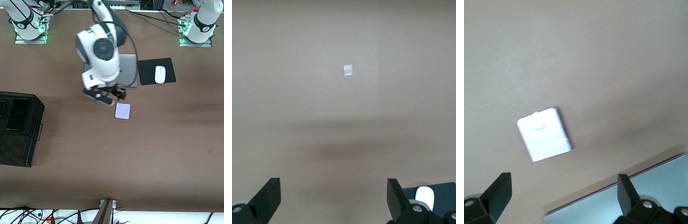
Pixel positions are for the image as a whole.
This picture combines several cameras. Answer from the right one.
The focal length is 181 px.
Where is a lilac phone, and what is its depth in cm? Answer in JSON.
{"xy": [543, 134], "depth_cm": 33.4}
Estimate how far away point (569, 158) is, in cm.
34.5
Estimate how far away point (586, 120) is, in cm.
33.3
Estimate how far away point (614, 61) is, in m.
0.316
